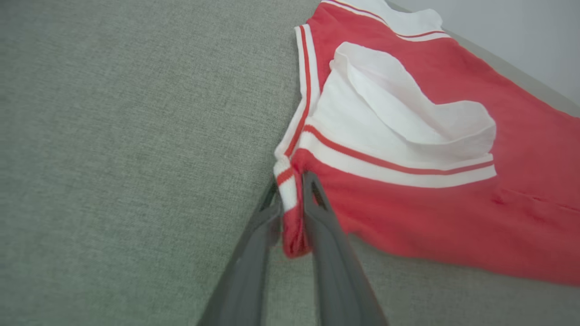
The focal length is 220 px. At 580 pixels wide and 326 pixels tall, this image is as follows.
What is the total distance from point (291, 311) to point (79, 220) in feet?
0.385

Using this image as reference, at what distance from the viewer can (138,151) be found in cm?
12.1

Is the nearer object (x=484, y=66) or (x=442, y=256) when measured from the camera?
(x=442, y=256)

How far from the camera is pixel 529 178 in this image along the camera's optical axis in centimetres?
19.7

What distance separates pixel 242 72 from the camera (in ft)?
0.512

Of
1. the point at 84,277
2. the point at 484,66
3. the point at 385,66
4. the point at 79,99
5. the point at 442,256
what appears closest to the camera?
the point at 84,277

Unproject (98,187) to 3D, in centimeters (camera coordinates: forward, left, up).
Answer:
(11.1, 10.1, -0.8)

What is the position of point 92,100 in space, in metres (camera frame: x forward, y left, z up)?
(0.124, 0.117, 0.043)

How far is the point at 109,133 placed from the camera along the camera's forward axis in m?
0.120

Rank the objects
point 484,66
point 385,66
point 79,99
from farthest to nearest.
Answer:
point 484,66
point 385,66
point 79,99

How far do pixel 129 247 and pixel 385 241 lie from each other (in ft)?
0.482

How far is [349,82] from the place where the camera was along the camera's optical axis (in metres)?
0.166

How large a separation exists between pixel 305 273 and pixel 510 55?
0.662 meters

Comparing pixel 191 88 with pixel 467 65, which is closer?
pixel 191 88

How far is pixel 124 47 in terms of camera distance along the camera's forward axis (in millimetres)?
141

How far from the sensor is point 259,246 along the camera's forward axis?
6.8cm

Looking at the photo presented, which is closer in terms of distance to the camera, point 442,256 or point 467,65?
point 442,256

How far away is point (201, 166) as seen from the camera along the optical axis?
0.127 meters

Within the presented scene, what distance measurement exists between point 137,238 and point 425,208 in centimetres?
17.8

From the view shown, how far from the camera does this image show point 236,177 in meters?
0.130

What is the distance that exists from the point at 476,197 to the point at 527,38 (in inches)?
24.89

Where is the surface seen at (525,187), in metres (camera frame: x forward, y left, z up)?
(0.193, -0.216, -0.014)
